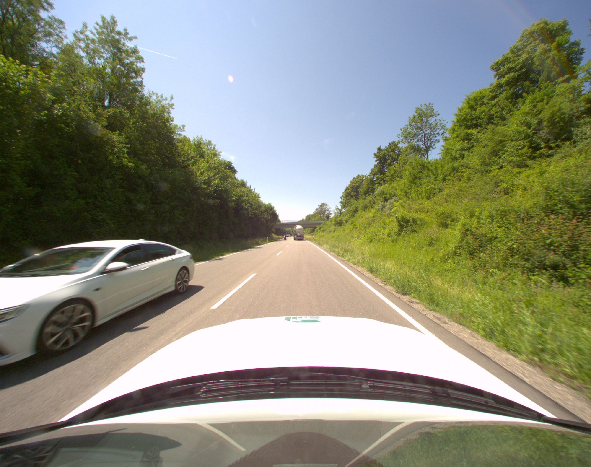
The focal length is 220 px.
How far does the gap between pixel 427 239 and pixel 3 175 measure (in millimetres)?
19426

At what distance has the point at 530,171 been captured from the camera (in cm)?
1276

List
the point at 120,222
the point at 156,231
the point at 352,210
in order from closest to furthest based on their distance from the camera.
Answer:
1. the point at 120,222
2. the point at 156,231
3. the point at 352,210

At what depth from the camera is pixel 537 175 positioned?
39.6ft

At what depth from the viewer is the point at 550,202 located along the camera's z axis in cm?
728

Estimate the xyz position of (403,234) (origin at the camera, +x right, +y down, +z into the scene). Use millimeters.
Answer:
(7893, 171, 16889)

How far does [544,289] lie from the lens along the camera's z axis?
19.7 feet

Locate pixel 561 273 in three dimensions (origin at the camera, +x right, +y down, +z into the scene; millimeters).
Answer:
(7114, 1094, 6000)

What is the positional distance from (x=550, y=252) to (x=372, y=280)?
467 cm

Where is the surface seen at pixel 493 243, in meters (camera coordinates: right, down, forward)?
(7.59, 0.43, 8.69)

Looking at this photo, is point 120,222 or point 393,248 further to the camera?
point 393,248

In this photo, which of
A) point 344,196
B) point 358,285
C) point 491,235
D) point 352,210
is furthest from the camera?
point 344,196

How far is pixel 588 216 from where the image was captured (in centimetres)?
628

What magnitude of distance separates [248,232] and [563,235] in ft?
140

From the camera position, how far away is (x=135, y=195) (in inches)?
533

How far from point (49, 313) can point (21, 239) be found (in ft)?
29.7

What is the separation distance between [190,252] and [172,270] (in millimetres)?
1069

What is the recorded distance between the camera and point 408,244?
15.0 m

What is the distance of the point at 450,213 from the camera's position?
47.8 ft

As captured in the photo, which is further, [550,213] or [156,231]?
[156,231]

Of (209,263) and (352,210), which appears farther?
(352,210)

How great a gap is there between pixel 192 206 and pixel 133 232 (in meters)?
7.30

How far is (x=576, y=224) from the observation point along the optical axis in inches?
257
